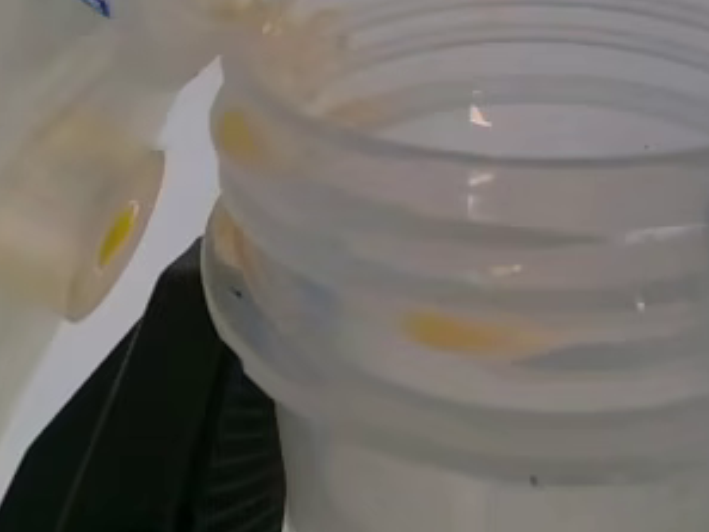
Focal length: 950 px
Question: Depth to pixel (189,394), please.
Answer: 68 mm

Question: How far away from the viewer does pixel (51,137) sit?
Answer: 501 mm

Question: Tell me how far into the scene pixel (187,370) sits, measured from the camera.
Answer: 69 mm

Question: How much distance separates the camera from pixel (175,332)?
Answer: 72 mm

Question: Compute the depth of pixel (108,390) in camera coordinates.
Answer: 69 mm

Question: How far does pixel (99,394) lie from the point of view of this shot?
Answer: 69 mm

Question: is the camera less than 100 mm away from pixel (263,342)
Answer: yes

Question: Tell me how far it is between pixel (263,342) and pixel (189,394).
Answer: 7 mm

